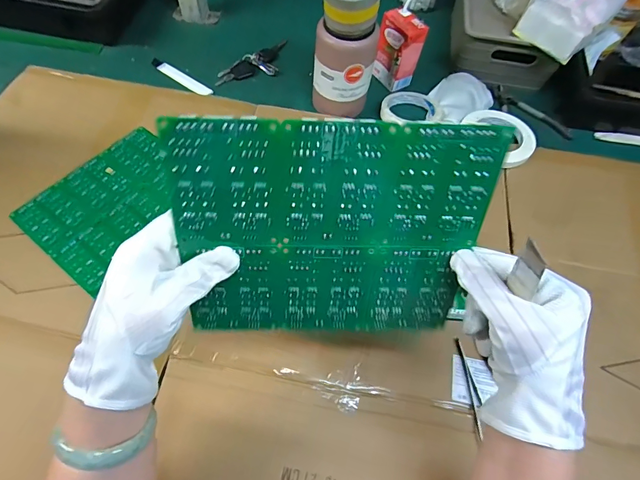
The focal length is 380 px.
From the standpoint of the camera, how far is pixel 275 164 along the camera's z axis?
0.762 feet

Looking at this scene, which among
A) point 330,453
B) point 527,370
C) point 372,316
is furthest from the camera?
point 330,453

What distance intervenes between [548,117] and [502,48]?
136 mm

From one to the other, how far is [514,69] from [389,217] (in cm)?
55.0

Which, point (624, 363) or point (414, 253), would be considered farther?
point (624, 363)

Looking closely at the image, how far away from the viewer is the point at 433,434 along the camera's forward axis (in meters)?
0.396

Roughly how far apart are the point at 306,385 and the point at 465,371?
17.9cm

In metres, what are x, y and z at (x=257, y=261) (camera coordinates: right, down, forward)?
(-0.045, 0.016, 0.273)

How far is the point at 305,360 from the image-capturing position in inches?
17.19

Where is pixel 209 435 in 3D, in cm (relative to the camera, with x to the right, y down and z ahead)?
(-11.2, 19.7, 37.9)

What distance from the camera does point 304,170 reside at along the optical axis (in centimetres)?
23.6

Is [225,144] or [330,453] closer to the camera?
[225,144]

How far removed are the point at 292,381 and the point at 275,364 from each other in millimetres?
27

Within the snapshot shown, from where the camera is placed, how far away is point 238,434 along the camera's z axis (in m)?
0.384

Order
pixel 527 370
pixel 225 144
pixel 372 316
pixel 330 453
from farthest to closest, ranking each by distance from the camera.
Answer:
pixel 330 453 > pixel 372 316 > pixel 527 370 > pixel 225 144

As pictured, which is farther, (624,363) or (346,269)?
(624,363)

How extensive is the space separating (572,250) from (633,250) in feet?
0.313

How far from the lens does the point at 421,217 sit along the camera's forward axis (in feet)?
0.859

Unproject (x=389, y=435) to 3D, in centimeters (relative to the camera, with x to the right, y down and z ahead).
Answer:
(7.2, 20.3, 39.8)

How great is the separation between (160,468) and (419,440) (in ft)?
0.844

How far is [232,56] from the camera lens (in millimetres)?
699

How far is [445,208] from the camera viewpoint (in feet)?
0.851

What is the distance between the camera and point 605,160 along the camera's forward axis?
0.593 meters
